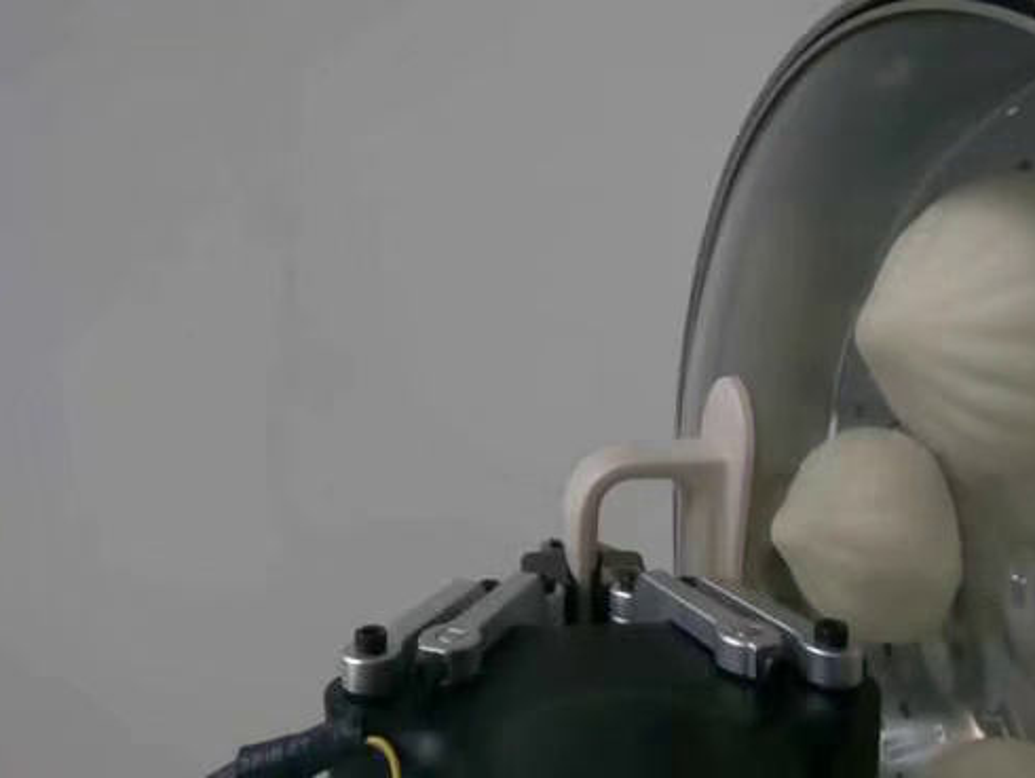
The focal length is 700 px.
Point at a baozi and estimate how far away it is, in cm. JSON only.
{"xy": [1012, 328], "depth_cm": 16.2}
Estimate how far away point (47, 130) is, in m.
0.48
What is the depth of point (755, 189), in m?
0.24
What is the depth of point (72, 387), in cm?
49.5
